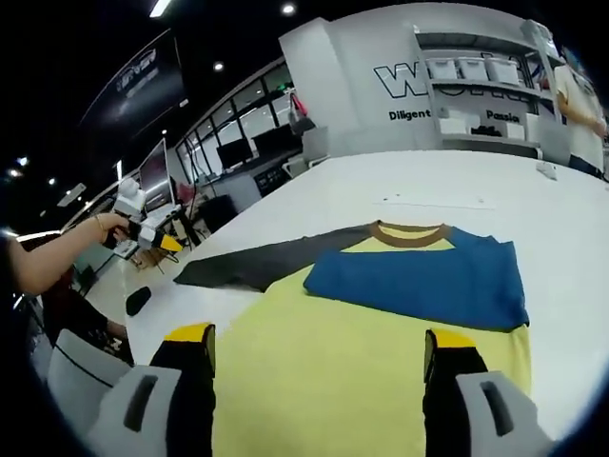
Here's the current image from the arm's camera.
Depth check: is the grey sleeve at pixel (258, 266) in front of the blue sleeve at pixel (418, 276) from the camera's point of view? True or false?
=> False.
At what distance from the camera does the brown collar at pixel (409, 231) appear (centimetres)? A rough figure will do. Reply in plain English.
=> 31cm.
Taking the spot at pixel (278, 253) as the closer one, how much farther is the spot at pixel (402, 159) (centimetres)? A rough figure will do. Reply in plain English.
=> 36cm, approximately.
